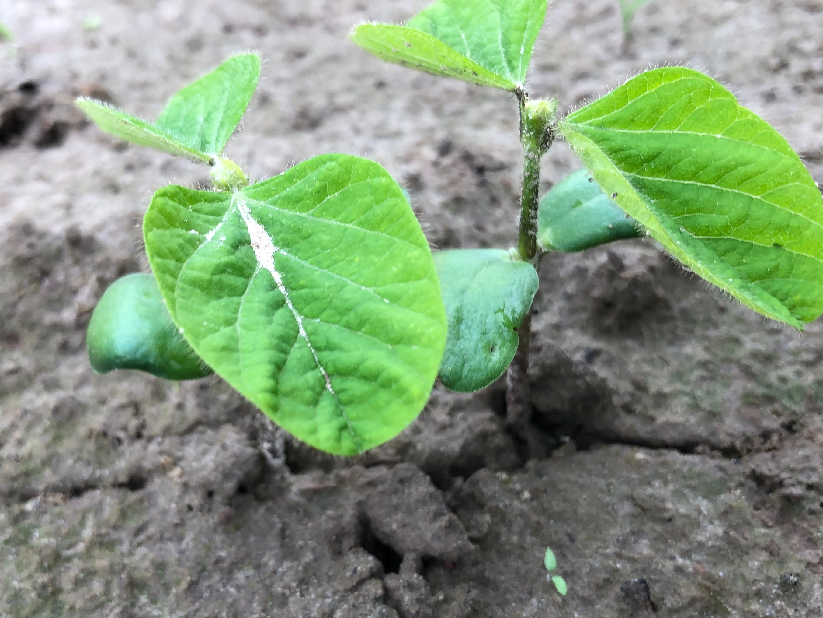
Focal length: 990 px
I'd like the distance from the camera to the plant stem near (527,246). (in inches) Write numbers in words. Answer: Four inches
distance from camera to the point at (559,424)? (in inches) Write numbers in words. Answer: Five inches
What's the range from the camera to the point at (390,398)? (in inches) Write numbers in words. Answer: Three inches
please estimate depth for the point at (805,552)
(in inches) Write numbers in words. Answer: Five inches
